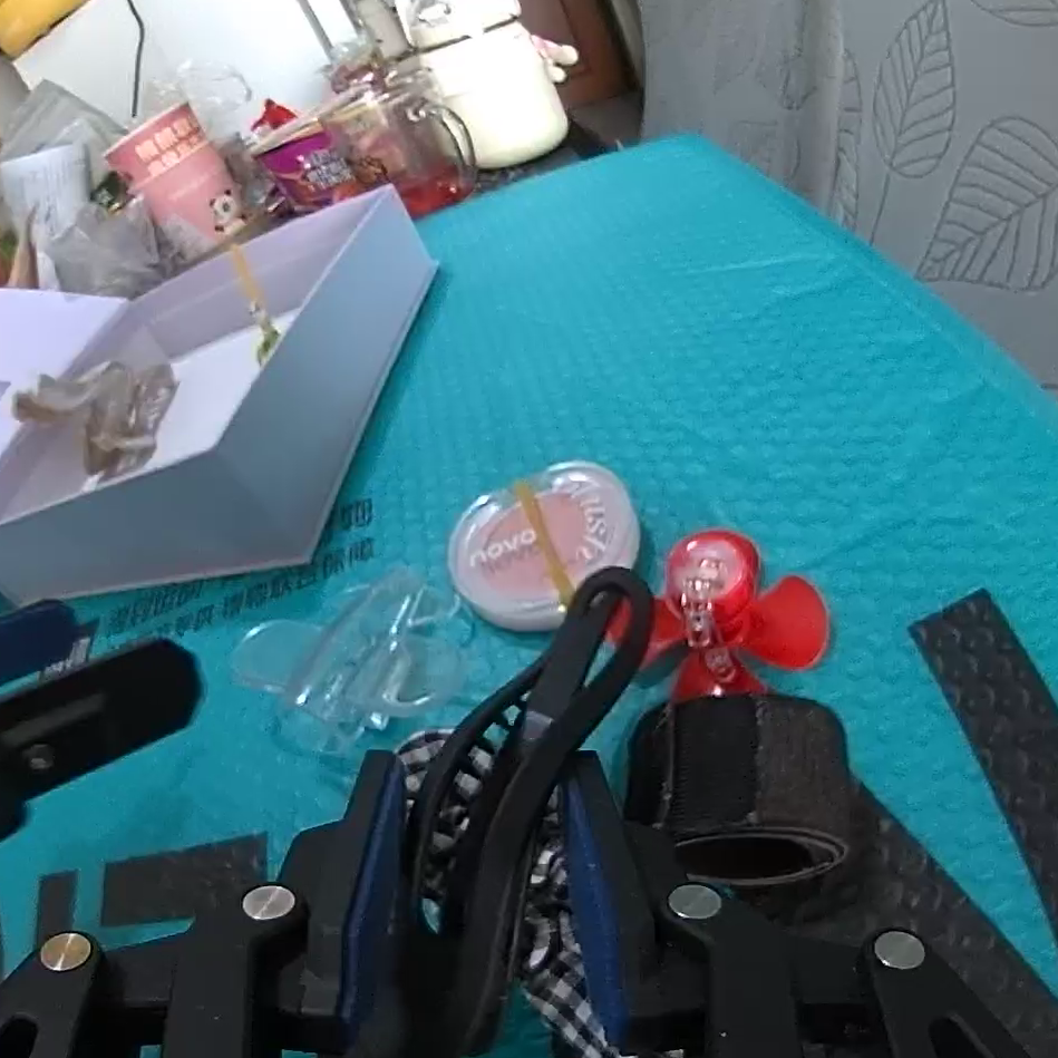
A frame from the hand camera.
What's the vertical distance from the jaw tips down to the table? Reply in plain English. The drop is 3.1 cm.
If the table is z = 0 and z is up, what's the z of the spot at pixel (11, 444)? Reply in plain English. It's 6.0 cm up.
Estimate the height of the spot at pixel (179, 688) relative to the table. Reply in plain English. Its height is 6.9 cm.
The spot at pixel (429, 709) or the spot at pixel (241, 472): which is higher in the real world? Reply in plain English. The spot at pixel (241, 472) is higher.
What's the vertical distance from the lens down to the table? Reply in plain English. The camera is at 14.6 cm.
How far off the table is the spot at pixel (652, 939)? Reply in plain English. Its height is 6.0 cm.
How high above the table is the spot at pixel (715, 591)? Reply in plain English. Its height is 2.6 cm.
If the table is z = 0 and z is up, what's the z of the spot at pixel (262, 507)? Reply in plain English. It's 2.7 cm up.
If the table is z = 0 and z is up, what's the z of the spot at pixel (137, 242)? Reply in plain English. Its height is 8.6 cm.
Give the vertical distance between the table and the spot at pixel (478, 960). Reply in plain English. Its height is 3.8 cm.
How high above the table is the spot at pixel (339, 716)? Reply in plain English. Its height is 0.0 cm.
